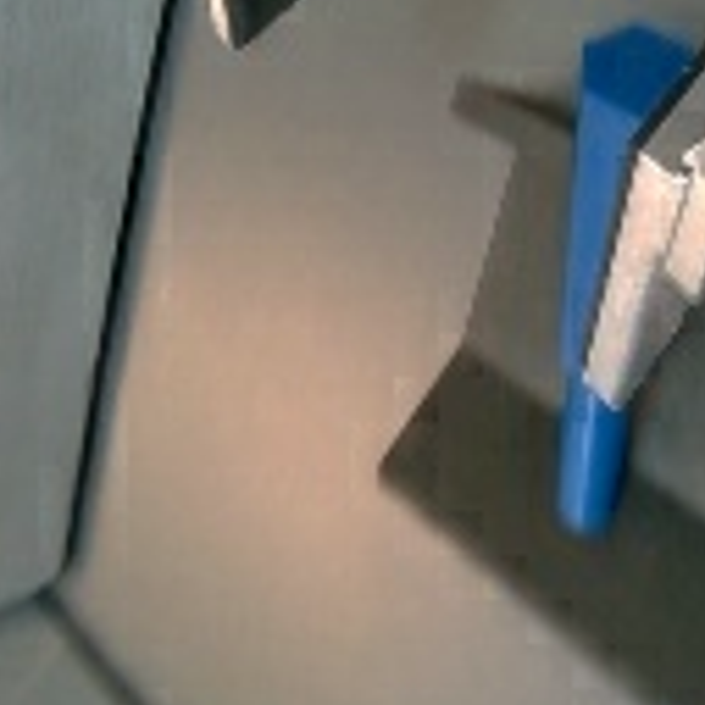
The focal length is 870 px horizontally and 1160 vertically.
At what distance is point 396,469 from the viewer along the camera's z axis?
23.6cm

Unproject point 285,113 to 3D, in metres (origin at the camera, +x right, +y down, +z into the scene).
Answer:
(-0.022, -0.061, 0.295)

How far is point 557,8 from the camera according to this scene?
0.24 meters

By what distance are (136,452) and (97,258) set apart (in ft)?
0.20

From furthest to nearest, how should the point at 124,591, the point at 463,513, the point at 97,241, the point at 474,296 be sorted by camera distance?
the point at 124,591
the point at 97,241
the point at 474,296
the point at 463,513

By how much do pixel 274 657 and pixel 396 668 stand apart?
2.11 inches

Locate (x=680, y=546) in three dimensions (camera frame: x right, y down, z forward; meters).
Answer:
(0.082, 0.037, 0.215)

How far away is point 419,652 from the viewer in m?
0.28

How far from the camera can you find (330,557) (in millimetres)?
300

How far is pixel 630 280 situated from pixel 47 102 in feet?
0.86

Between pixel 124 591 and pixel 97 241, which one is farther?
pixel 124 591

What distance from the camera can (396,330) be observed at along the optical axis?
276mm

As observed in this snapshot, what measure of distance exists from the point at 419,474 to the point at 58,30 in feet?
0.60

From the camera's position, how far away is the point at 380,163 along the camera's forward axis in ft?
0.90

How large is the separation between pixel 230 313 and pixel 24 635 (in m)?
0.16

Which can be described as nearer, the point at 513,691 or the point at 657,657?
the point at 657,657

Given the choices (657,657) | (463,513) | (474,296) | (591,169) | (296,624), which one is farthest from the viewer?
(296,624)

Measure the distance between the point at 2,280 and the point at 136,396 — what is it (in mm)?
61

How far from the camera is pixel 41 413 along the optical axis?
1.165 ft

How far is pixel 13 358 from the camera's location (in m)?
0.35

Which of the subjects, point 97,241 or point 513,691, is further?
point 97,241

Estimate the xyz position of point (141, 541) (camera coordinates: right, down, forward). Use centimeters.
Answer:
(-8.6, 5.8, 35.6)

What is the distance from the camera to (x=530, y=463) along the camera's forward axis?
23.2 centimetres
